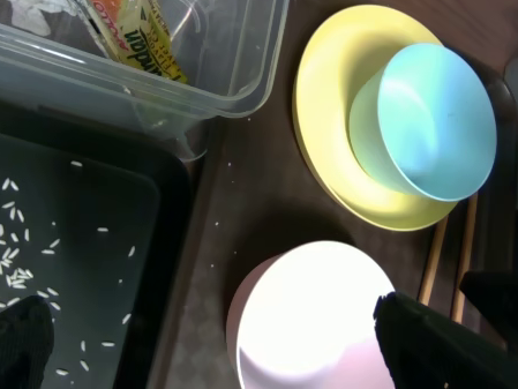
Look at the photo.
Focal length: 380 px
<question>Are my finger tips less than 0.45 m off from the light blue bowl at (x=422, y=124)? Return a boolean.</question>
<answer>True</answer>
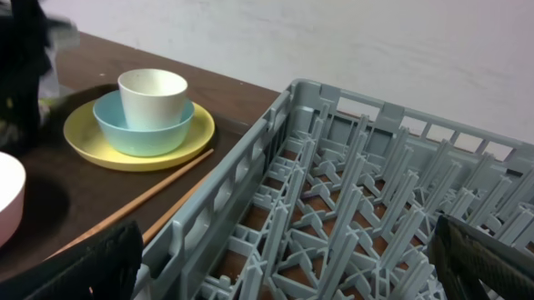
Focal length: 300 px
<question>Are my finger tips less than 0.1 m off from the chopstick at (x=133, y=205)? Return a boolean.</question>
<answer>False</answer>
